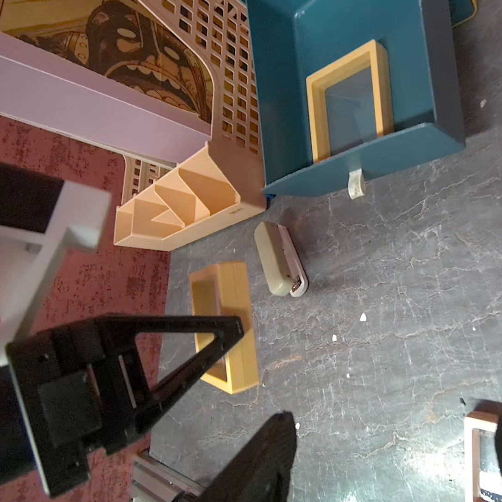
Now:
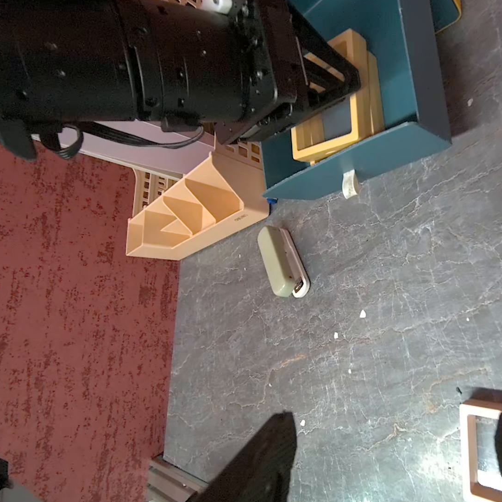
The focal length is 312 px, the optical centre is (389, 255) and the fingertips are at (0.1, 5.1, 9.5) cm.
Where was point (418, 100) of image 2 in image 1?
[436, 101]
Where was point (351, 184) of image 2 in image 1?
[358, 184]
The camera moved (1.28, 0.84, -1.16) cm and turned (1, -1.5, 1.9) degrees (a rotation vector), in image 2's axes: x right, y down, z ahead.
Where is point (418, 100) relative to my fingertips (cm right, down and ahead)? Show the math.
In image 1: (436, 101)
Lens distortion: small
Corrected for the turn = (436, 101) rotated by (-1, 1.5, -1.9) degrees = (439, 106)
Parallax in x = 439 - 418 = 21 px
Pixels from centre = 439 - 389 = 50 px
Depth = (focal length × move right - pixels from centre × move ahead) / parallax = (312 × 1.28 - 50 × (-1.16)) / 21 = (399.36 - (-58)) / 21 = 457.36 / 21 = 21.8 cm
Right of the camera ≈ 2.1 cm
Down from the camera ≈ -10.1 cm
Offset = (right, down, depth) - fingertips = (2.1, -10.1, 21.8) - (0.1, 5.1, 9.5) = (2.0, -15.2, 12.3) cm
Between the fingers? no
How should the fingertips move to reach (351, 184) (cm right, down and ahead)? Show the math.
In image 1: (358, 184)
Lens distortion: small
Corrected for the turn = (358, 184) rotated by (-1, 1.5, -1.9) degrees = (364, 191)
Parallax in x = 364 - 351 = 13 px
Pixels from centre = 364 - 389 = -25 px
Depth = (focal length × move right - pixels from centre × move ahead) / parallax = (312 × 1.28 - (-25) × (-1.16)) / 13 = (399.36 - 29) / 13 = 370.36 / 13 = 28.5 cm
Right of the camera ≈ -3.4 cm
Down from the camera ≈ -6.0 cm
Offset = (right, down, depth) - fingertips = (-3.4, -6.0, 28.5) - (0.1, 5.1, 9.5) = (-3.5, -11.1, 19.0) cm
Between the fingers? no
